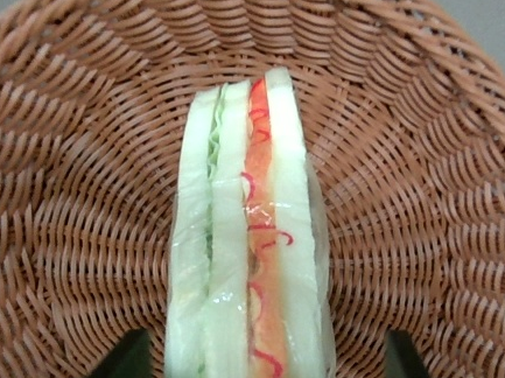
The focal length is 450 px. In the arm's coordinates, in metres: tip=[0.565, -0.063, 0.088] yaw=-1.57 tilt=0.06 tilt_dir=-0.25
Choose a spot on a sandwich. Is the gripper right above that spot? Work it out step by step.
Sandwich: at (250, 285)
Going straight down, the gripper lands at: (271, 342)
Error right in the image ~ -0.005 m
Error up in the image ~ 0.027 m
Image right, in the arm's axes = (cos(yaw), sin(yaw)) = (cos(-1.57), sin(-1.57)) = (0.001, -1.000)
Image up, in the arm's axes = (-sin(yaw), cos(yaw)) = (1.000, 0.001)
Move = error right * image right + error up * image up = -0.005 * (0.001, -1.000) + 0.027 * (1.000, 0.001) = (0.027, 0.005) m
New position = tip + move = (0.565, -0.063) + (0.027, 0.005) = (0.592, -0.058) m
Distance to move = sqrt(0.027**2 + 0.005**2) = 0.027 m
Lined up (within 0.02 m)? 0.027 >= 0.02, so no
